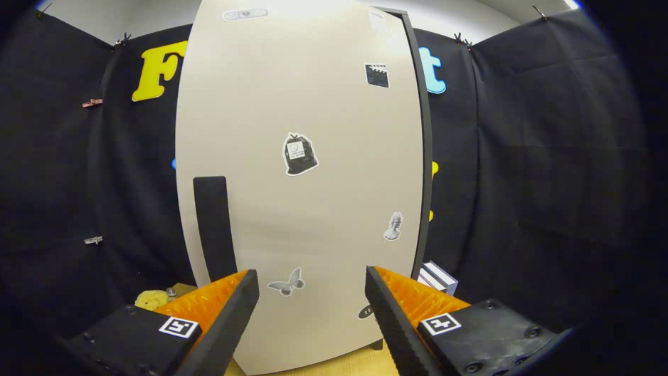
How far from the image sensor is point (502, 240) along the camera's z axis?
2.580ft

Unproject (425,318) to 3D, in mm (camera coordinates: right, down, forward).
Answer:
(45, 73, 90)

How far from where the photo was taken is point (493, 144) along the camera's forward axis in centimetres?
83.0

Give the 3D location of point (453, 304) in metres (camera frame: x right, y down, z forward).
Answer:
(0.063, 0.070, 0.095)

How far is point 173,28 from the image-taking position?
0.572 meters

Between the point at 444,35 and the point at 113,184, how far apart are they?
1.696m

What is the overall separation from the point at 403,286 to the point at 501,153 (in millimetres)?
978

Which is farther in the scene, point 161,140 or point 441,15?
point 441,15

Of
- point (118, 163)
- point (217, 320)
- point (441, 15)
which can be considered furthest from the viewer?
point (441, 15)

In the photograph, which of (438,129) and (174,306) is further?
(438,129)

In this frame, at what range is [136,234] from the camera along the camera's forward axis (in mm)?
677

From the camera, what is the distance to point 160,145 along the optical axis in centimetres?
65.4

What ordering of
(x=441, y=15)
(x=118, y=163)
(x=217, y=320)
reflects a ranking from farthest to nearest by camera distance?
(x=441, y=15)
(x=118, y=163)
(x=217, y=320)

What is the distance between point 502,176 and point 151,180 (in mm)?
1391

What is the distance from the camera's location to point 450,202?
90.2cm

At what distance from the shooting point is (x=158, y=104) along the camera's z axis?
0.628 meters

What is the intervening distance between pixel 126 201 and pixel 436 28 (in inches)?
65.47

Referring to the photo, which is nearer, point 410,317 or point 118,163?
point 410,317

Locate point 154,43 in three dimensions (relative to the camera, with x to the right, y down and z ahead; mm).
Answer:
(-753, -694, 569)

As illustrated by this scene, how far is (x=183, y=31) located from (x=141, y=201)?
2.675 ft

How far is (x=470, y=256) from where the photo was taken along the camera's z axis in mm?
926

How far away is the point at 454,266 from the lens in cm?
96.9

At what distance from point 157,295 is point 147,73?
0.939 meters
